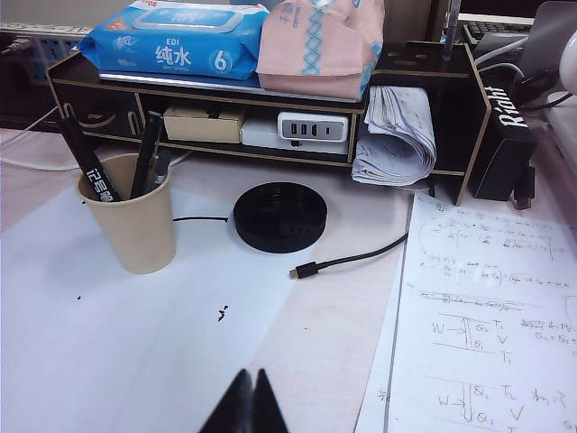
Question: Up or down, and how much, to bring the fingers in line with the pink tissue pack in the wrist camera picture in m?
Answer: In the wrist camera image, the vertical offset of the pink tissue pack from the gripper's pointing line is 0.014m up.

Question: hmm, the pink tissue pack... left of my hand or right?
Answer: For alignment with the pink tissue pack, the direction of travel is right.

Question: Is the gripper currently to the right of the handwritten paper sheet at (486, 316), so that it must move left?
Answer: No.

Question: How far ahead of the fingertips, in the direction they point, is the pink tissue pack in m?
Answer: Counting only the direction the gripper points, the pink tissue pack is ahead of the jaw tips by 0.367m.

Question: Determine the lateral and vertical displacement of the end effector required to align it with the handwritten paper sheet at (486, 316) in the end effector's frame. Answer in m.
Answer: In gripper coordinates, pointing the fingers straight at the handwritten paper sheet at (486, 316) calls for a shift of 0.170m right and 0.176m down.

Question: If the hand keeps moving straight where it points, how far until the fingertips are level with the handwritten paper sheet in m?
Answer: Measured along the approach axis, the fingertips are short of the handwritten paper sheet by 0.197m.

